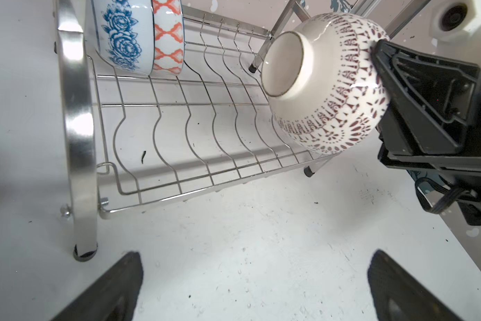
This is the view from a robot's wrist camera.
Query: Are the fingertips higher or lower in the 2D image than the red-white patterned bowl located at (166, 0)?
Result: Lower.
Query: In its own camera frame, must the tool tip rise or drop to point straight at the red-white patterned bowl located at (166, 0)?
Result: Up.
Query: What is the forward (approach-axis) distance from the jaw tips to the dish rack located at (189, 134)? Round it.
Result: 9in.
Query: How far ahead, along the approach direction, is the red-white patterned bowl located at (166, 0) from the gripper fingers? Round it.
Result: 7in.
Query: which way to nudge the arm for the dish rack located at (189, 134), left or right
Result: Left.
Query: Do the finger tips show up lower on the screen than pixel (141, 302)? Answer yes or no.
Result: No.
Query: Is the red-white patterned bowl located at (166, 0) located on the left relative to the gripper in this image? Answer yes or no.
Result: Yes.
